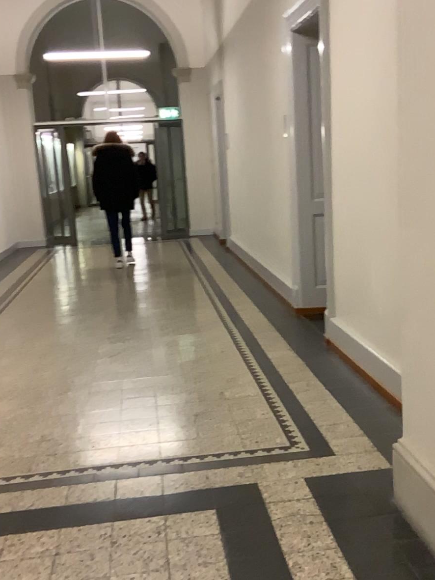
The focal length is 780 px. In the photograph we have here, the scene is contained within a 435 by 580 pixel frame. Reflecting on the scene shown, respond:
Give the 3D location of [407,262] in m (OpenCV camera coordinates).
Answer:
(0.68, -0.10, 2.78)

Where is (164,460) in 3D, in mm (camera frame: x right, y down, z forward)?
(-246, 792, 3619)

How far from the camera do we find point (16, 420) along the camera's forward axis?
4.31 meters

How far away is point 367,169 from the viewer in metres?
4.60

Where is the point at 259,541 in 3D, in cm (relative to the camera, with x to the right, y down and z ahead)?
(15, 91, 281)

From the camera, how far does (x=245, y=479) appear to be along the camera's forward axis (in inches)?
132

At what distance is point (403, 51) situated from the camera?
2.59 m

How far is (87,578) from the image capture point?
8.69 ft

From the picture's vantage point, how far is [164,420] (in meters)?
4.17

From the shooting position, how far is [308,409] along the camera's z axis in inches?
164

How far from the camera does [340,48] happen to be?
474cm

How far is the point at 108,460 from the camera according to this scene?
12.0ft
